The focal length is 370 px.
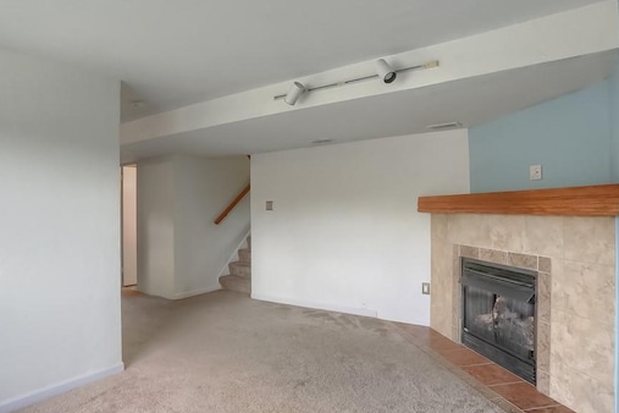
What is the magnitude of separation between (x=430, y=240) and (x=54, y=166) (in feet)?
10.2

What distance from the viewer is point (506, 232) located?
2.65 meters

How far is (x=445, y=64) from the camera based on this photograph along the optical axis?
82.2 inches

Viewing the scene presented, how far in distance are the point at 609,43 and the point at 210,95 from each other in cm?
247

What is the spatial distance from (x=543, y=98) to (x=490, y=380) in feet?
6.24

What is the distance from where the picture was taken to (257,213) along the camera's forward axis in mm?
4721

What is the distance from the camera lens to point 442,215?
335cm

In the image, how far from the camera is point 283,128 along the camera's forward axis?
320 cm

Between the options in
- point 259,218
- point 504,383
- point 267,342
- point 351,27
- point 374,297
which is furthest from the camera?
point 259,218

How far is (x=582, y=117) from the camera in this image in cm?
232

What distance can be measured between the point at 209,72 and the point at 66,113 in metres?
0.94

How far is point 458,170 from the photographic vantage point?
11.3 feet

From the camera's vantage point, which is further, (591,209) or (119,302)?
(119,302)

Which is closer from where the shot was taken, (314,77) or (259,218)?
(314,77)

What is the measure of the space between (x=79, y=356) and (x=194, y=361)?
768mm

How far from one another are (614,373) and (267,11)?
248cm

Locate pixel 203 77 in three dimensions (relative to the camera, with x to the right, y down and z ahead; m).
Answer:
(-0.74, -0.89, 2.51)

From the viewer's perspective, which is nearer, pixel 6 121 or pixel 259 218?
pixel 6 121

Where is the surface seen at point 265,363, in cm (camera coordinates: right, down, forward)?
(-33, 116, 271)

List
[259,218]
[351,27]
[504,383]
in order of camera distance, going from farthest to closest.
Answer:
1. [259,218]
2. [504,383]
3. [351,27]

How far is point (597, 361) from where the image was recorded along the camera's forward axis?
198cm

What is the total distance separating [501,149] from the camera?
2.99 metres

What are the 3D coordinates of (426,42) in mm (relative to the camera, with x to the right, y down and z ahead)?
(655, -923, 2075)
